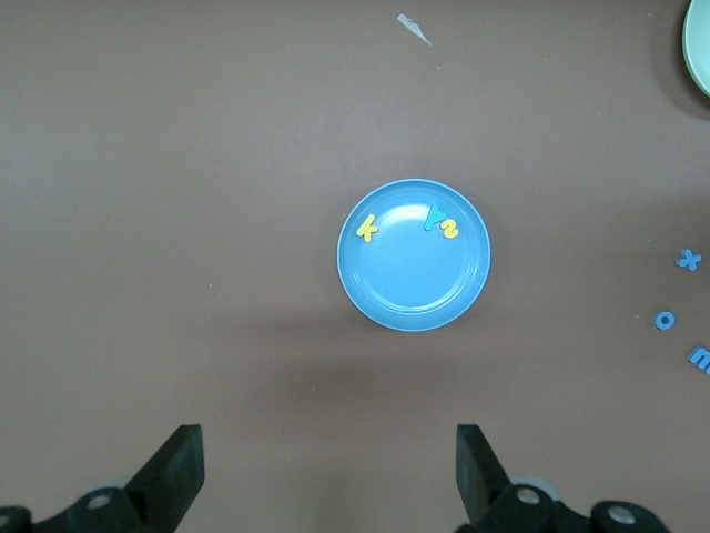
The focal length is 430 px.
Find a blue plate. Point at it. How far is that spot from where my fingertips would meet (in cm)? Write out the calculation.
Where the fingertips would meet: at (331, 434), depth ≈ 16.4 cm
Blue plate: at (413, 243), depth ≈ 56.6 cm
Ahead = object depth - fingertip depth = 56.6 - 16.4 = 40.2 cm
Right of the fingertips ≈ 8.2 cm
Down from the fingertips ≈ -9.9 cm
Straight-line distance = sqrt(ahead^2 + right^2 + down^2) = sqrt(40.2^2 + 8.2^2 + (-9.9)^2) = 42.2 cm
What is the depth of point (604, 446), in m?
0.603
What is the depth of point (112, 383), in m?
0.602
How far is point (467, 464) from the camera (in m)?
0.133
